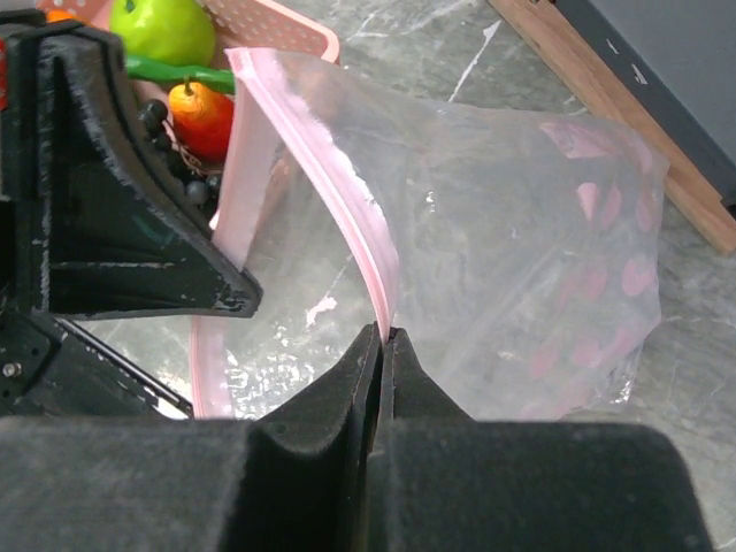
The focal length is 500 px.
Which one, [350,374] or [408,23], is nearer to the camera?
[350,374]

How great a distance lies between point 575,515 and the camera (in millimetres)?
29

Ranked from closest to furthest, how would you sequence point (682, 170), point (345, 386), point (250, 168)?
point (345, 386), point (250, 168), point (682, 170)

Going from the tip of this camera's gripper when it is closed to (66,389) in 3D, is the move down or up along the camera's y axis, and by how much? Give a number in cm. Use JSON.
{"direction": "down", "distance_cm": 7.7}

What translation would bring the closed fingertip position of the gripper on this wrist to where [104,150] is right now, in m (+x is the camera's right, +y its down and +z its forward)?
(-0.093, -0.060, 0.023)

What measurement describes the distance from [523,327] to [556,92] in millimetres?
219

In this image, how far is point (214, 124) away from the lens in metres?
0.411

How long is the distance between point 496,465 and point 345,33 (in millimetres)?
498

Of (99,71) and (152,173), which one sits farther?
(152,173)

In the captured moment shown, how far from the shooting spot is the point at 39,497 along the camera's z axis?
3.2 centimetres

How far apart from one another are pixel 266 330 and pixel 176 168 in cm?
14.8

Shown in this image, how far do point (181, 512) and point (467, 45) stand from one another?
48.5 cm

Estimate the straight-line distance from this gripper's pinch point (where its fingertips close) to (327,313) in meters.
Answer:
0.273

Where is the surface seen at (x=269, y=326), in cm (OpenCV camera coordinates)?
(-8.1, 4.2, 42.4)

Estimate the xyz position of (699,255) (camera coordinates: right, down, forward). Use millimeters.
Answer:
(269, -16, 384)

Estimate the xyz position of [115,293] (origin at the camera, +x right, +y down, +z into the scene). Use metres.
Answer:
(-0.102, 0.007, 0.209)

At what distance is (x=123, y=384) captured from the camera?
43.1 cm

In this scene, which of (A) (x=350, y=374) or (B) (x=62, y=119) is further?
(B) (x=62, y=119)

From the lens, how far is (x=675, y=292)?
0.381 metres

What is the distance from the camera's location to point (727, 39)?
158 millimetres

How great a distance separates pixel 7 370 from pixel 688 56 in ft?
1.700

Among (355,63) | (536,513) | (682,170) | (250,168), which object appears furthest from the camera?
(355,63)

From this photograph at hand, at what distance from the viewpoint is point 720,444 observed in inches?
14.02

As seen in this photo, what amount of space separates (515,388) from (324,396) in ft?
0.944

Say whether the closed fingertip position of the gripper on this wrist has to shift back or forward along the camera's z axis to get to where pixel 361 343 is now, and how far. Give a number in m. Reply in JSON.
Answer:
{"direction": "back", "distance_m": 0.023}

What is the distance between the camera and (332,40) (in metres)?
0.372

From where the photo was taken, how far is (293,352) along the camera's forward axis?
0.417 metres
